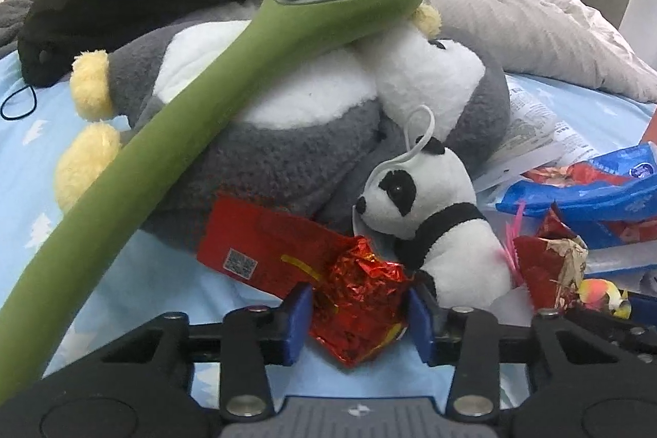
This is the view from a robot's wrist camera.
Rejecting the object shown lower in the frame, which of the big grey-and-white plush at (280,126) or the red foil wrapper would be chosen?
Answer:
the big grey-and-white plush
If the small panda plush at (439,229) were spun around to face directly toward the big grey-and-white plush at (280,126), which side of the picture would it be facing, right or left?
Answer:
left
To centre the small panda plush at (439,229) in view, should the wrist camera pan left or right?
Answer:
right
